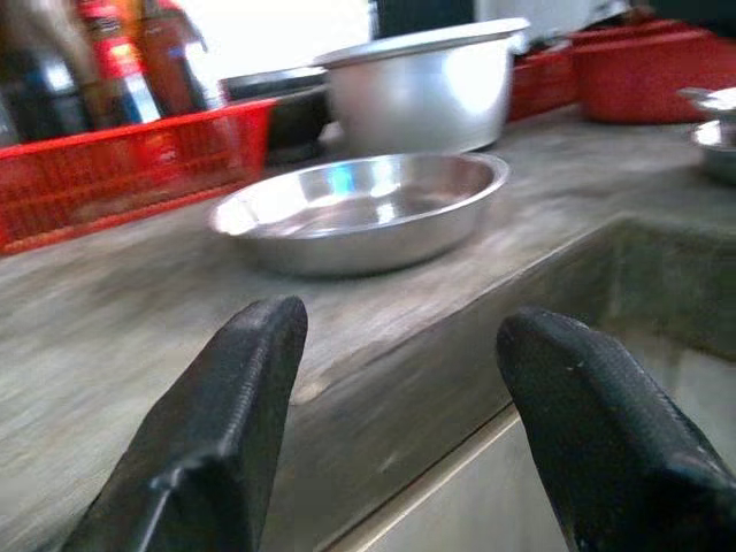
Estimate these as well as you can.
Q1. Estimate how far from the lens the bowl at (362,207) is. Measure in meters.
A1. 0.337 m

Q2. Check which of the spot at pixel (380,521) and the spot at pixel (675,413) is farther from the camera.
A2. the spot at pixel (380,521)

Q3. What's the depth of the spot at pixel (86,416) in this frame in meters?
A3. 0.175 m

Q4. From the camera's point of view, is the spot at pixel (455,469) or the spot at pixel (351,191) farther away?
A4. the spot at pixel (351,191)

Q5. Please tell me the depth of the spot at pixel (208,255) as seen from the camera. Measure in meters.
A5. 0.328 m

Q6. Give me the depth of the spot at pixel (459,294). Measure in meters.
A6. 0.232 m

Q7. If I drew a straight line from the spot at pixel (86,416) to the bowl at (362,207), how long would it be in meters?
A7. 0.216 m

